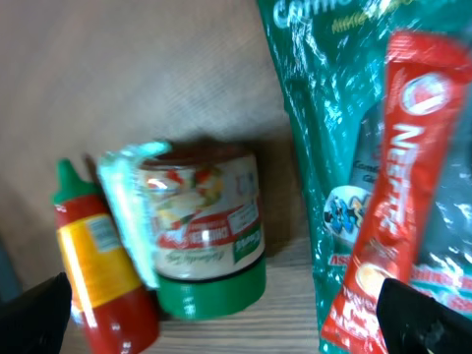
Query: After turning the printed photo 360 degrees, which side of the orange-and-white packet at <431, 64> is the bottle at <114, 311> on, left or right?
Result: Left
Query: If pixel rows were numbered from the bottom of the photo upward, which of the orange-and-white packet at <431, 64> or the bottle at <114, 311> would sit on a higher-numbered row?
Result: The orange-and-white packet
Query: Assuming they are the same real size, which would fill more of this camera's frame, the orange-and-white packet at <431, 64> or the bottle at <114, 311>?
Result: The orange-and-white packet
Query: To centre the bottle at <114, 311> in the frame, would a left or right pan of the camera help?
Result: Left
